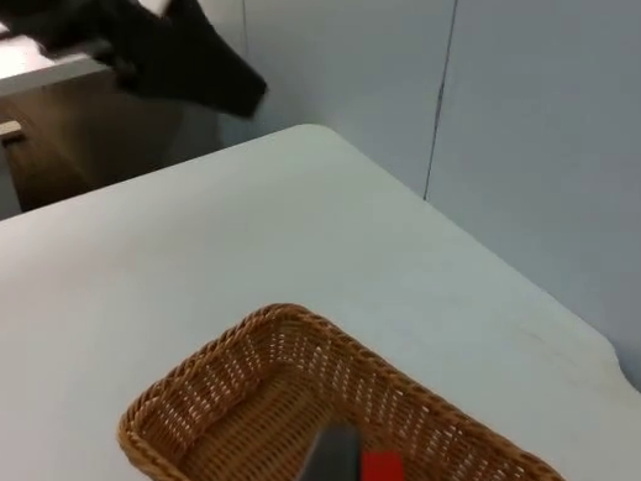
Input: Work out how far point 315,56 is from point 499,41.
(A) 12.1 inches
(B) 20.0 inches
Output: A
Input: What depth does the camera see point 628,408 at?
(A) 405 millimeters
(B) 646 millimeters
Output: B
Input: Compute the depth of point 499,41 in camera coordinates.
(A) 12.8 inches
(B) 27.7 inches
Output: B
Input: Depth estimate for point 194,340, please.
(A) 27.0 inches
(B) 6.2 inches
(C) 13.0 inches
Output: A
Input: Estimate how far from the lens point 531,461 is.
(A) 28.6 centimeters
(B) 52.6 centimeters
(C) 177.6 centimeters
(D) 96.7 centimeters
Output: B
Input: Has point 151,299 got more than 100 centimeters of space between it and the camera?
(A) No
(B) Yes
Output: A
